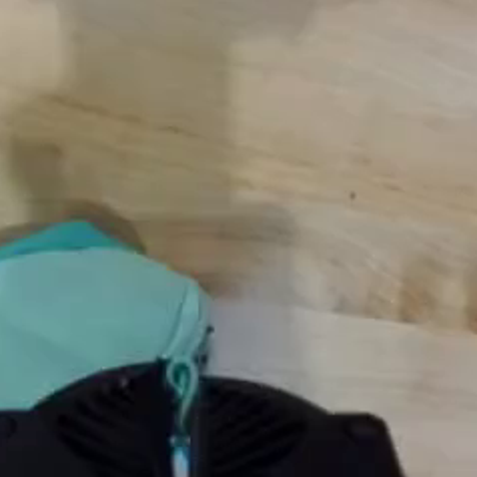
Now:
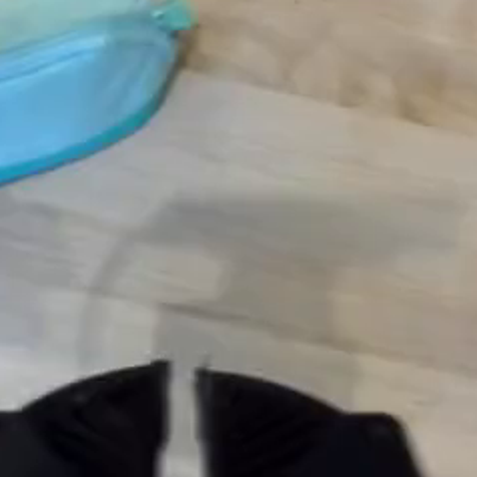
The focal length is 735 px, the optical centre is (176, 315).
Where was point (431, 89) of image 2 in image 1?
out of view
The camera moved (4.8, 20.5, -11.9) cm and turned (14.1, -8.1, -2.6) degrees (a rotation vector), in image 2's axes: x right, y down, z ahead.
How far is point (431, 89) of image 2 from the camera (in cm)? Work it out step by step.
Same point in image 1: out of view, so can't triangulate
Depth: about 41.9 cm
